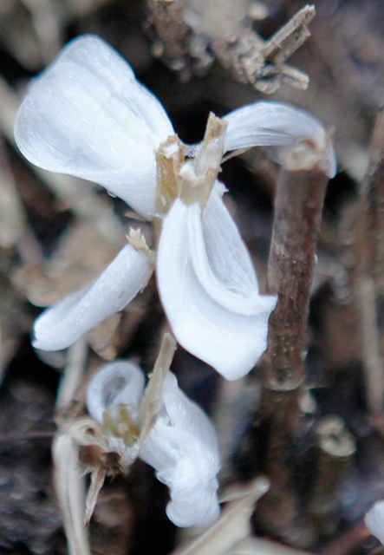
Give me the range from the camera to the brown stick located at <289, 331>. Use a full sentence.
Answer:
In camera coordinates, the brown stick located at <289, 331> has a depth of 80 mm.
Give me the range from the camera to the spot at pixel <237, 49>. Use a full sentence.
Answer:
In camera coordinates, the spot at pixel <237, 49> has a depth of 99 mm.
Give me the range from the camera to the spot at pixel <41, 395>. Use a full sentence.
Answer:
In camera coordinates, the spot at pixel <41, 395> has a depth of 102 mm.
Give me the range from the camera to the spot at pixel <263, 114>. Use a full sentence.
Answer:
In camera coordinates, the spot at pixel <263, 114> has a depth of 78 mm.
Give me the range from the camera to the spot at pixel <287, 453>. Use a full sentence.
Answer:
In camera coordinates, the spot at pixel <287, 453> has a depth of 92 mm.
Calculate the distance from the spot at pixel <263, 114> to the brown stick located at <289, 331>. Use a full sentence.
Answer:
A string stretched from the spot at pixel <263, 114> to the brown stick located at <289, 331> would measure 25 mm.
